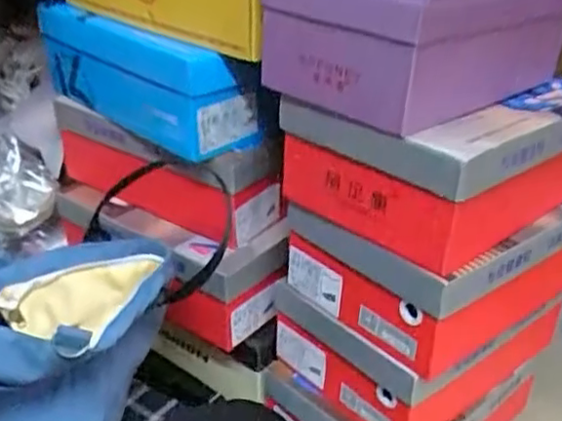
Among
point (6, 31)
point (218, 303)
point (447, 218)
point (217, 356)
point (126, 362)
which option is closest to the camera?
point (447, 218)

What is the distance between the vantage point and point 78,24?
78.7 centimetres

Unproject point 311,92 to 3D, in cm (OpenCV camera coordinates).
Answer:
(2.9, -11.0, 60.4)

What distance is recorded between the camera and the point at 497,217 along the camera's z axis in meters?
0.59

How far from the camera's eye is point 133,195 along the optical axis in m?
0.81

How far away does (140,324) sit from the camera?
657 millimetres

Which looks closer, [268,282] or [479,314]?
[479,314]

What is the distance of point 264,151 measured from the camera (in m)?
0.72

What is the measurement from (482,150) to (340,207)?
6.07 inches

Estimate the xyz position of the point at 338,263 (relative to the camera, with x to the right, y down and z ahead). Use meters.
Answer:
(0.057, 0.053, 0.652)

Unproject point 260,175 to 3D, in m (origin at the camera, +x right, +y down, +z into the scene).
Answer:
(-0.023, -0.039, 0.745)

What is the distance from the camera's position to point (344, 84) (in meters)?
0.58

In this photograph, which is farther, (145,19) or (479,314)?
(145,19)

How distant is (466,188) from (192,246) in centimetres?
35.5

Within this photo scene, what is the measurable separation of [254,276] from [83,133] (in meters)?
0.29

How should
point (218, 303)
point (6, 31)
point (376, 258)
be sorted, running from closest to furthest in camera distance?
point (376, 258)
point (218, 303)
point (6, 31)

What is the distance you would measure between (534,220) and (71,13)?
579 mm

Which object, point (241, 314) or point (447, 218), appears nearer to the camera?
point (447, 218)

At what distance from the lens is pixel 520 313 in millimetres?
674

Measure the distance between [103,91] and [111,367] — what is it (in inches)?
13.15

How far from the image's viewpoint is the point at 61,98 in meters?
0.86

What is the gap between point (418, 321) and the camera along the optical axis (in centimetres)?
58.5

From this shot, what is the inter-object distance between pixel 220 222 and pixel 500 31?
1.198 feet
